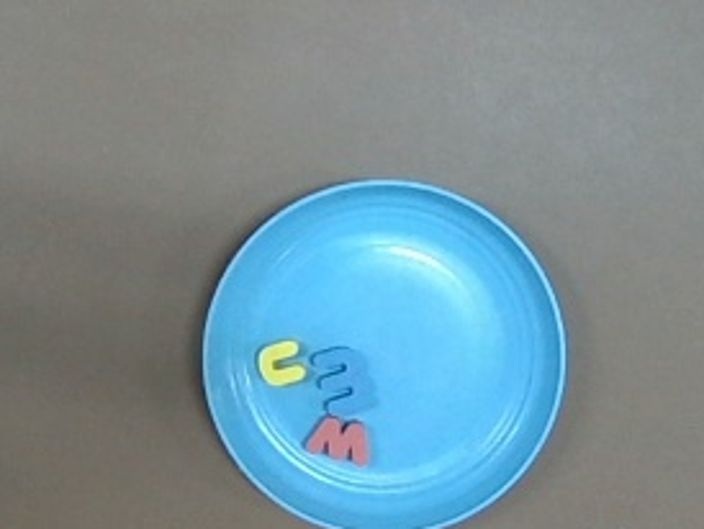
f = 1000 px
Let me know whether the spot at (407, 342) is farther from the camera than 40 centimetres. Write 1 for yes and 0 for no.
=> 1
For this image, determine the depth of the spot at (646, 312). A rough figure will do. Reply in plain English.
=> The spot at (646, 312) sits 56 centimetres from the camera.
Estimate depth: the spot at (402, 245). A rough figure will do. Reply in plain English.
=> The spot at (402, 245) sits 56 centimetres from the camera.
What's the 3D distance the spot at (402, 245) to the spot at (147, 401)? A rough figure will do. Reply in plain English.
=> The distance of the spot at (402, 245) from the spot at (147, 401) is about 17 centimetres.
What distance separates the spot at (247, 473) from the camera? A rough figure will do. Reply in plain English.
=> In camera coordinates, the spot at (247, 473) has a depth of 55 centimetres.
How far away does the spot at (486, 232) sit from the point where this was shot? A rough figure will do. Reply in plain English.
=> The camera is separated from the spot at (486, 232) by 55 centimetres.
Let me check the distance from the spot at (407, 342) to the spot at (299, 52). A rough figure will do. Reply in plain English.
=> Going straight from the spot at (407, 342) to the spot at (299, 52) covers 17 centimetres.
